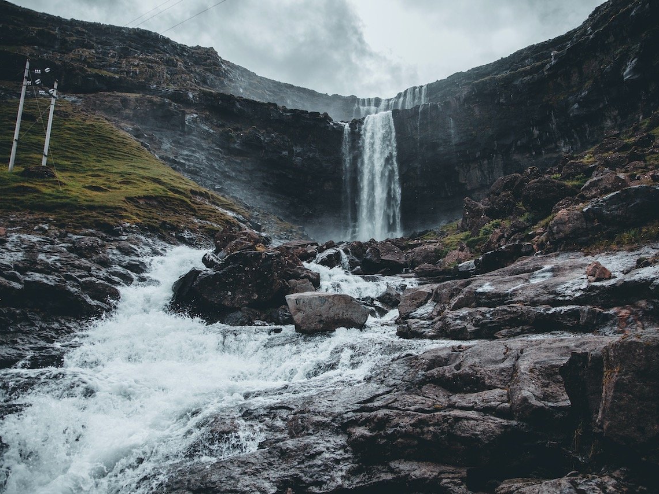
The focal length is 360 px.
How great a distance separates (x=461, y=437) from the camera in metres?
6.02

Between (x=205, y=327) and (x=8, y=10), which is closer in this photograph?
(x=205, y=327)

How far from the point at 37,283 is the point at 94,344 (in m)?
3.85

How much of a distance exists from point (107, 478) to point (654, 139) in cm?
3361

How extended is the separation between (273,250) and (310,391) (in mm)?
13029

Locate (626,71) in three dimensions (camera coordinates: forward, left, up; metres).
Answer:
(38.00, -32.44, 19.18)

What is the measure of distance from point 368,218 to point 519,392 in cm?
5301

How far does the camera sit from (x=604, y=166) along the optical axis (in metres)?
22.9

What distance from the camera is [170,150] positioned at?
5451 centimetres

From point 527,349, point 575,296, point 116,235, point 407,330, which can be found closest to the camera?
point 527,349

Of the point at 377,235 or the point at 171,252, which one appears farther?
the point at 377,235

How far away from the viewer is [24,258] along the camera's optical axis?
1664cm

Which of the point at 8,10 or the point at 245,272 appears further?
the point at 8,10

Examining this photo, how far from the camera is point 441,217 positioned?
187 ft

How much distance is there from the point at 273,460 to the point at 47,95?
36719 mm

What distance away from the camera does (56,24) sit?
78993mm

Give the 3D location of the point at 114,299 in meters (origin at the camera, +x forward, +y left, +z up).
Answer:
(17.46, 10.25, -2.50)

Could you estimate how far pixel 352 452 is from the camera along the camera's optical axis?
691 centimetres

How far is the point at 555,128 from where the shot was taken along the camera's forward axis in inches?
1811

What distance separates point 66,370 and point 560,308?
15.7 m

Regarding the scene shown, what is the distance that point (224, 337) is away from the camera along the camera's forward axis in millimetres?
15745

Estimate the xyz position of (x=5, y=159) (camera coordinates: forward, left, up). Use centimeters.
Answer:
(3250, 2845, 766)

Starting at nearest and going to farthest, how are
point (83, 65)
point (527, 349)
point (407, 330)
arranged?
point (527, 349), point (407, 330), point (83, 65)
